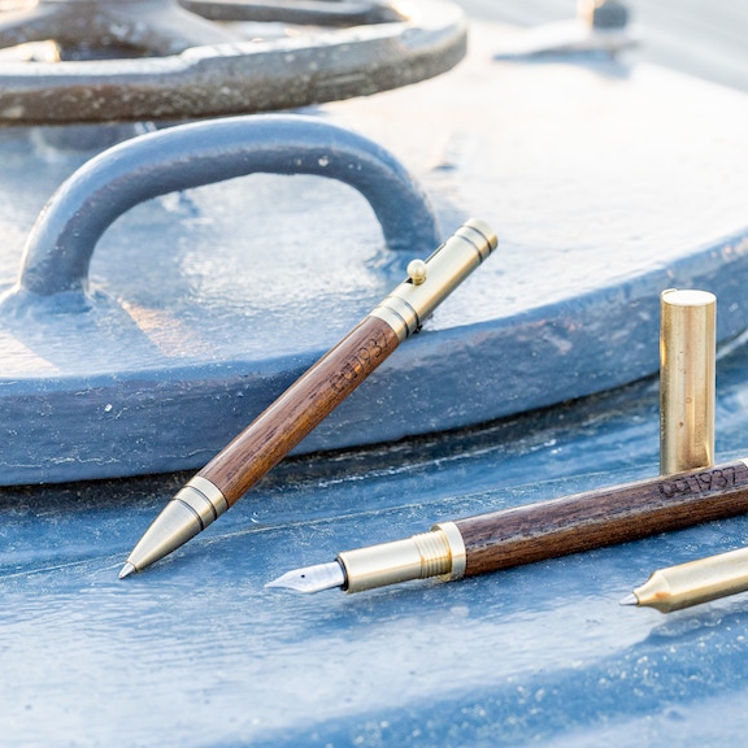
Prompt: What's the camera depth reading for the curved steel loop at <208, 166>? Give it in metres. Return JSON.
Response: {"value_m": 0.607}

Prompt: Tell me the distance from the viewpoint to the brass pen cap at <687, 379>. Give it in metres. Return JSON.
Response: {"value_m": 0.557}

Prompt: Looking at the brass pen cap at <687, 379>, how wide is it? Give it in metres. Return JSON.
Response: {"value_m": 0.014}

